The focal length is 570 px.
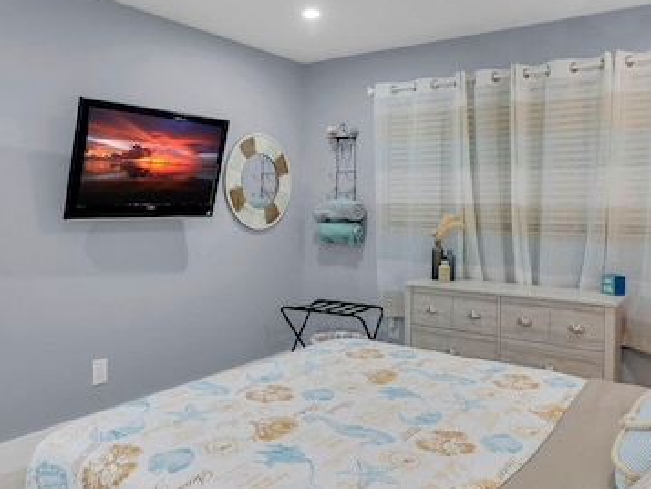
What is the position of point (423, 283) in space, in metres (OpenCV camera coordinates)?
(0.63, 0.24, 3.72)

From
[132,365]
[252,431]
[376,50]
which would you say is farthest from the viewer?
[376,50]

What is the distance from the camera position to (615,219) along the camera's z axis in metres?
3.33

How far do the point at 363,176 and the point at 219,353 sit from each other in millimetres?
1697

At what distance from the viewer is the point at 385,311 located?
13.9 ft

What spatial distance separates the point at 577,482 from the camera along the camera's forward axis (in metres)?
1.49

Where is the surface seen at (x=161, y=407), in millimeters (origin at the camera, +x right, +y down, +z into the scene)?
(-550, 538, 1954)

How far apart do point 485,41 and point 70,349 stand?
3.24 m

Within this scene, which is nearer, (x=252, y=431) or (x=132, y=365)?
(x=252, y=431)

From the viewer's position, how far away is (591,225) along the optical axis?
11.2 feet

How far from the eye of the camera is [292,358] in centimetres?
256

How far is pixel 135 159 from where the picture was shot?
10.7 feet

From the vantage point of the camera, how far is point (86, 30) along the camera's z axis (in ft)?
10.1

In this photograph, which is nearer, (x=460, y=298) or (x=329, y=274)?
(x=460, y=298)

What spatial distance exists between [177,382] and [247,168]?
5.14ft

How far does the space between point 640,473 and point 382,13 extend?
2.82 m

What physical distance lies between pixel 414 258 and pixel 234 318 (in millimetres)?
1378

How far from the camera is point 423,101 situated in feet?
13.1

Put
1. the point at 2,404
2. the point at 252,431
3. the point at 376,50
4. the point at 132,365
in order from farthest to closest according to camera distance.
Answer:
the point at 376,50 → the point at 132,365 → the point at 2,404 → the point at 252,431

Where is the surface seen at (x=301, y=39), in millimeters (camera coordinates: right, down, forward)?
(-171, -1466, 3918)

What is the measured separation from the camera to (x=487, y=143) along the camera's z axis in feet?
12.4

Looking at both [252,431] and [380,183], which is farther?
[380,183]

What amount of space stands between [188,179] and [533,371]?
229 cm
